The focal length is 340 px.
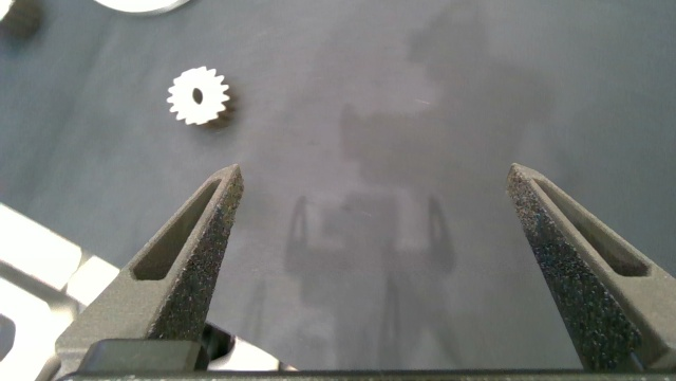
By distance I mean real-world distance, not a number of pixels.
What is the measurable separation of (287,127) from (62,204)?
205 mm

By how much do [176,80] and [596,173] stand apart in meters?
0.33

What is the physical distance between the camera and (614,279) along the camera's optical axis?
0.07 metres

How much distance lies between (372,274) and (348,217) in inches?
1.94

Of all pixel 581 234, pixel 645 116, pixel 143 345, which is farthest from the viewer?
pixel 645 116

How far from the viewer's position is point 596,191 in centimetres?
26.1

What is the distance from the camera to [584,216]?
0.311 ft

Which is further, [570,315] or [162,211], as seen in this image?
[162,211]

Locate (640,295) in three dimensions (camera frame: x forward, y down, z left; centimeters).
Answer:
(7.1, 2.2, -6.2)

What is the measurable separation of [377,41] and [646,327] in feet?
0.83

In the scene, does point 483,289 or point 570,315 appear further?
point 483,289

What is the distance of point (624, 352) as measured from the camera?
2.76 inches

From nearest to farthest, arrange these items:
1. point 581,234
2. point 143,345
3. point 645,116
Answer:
point 143,345, point 581,234, point 645,116

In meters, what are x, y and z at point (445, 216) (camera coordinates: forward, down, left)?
(0.269, 0.020, -0.080)

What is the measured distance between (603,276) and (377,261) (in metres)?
0.20

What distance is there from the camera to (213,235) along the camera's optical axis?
0.10 m

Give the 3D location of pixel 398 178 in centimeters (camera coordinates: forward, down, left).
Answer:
(27.1, -1.0, -4.4)

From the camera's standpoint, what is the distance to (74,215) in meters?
0.29

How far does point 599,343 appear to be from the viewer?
7.8 cm

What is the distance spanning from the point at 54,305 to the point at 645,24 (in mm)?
527

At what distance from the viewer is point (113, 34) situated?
28.6 cm

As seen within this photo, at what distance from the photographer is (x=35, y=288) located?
293 millimetres
